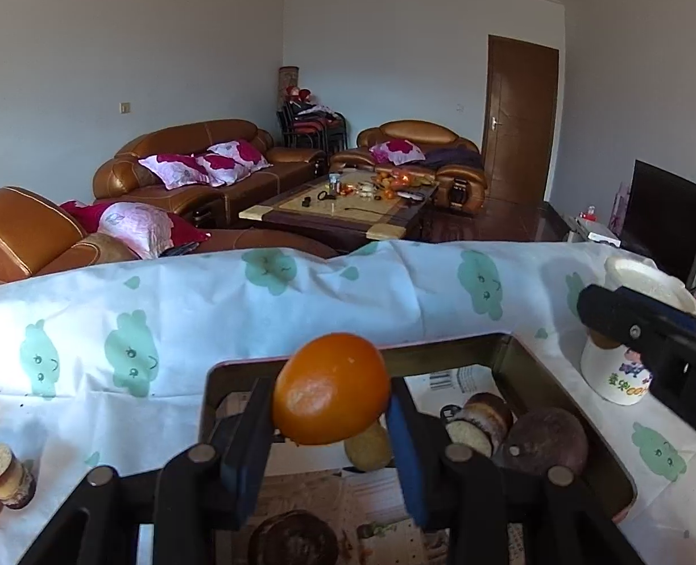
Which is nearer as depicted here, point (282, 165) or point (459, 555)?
point (459, 555)

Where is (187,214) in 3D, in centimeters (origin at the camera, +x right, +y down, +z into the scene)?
(-91.6, -40.3, 182.1)

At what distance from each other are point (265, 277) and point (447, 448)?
7.74 inches

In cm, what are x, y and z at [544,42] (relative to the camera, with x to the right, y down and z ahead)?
(240.6, -292.2, 294.8)

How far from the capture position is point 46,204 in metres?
0.824

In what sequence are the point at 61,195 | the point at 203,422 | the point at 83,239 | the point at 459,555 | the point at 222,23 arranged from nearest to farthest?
the point at 459,555 → the point at 203,422 → the point at 83,239 → the point at 61,195 → the point at 222,23

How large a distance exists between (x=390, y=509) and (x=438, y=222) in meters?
3.042

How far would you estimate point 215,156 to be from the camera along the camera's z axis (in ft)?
8.086

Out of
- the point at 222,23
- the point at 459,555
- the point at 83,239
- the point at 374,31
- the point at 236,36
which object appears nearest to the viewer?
the point at 459,555

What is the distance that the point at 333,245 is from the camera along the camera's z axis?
1505 mm

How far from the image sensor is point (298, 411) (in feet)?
0.314

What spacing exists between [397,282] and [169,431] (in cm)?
19.5

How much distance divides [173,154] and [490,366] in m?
2.483

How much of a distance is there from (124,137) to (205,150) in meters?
0.717

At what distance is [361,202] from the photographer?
70.26 inches

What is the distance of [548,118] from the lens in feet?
11.122

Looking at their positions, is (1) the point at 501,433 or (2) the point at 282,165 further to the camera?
(2) the point at 282,165

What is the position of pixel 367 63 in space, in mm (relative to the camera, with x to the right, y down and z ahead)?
(274, -2707, 3677)

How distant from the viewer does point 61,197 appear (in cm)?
172.8

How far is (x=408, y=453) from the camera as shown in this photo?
8.0 centimetres

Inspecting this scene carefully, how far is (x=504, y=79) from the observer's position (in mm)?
3349

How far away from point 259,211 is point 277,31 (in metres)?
3.538

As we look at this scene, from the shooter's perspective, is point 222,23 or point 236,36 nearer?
point 222,23
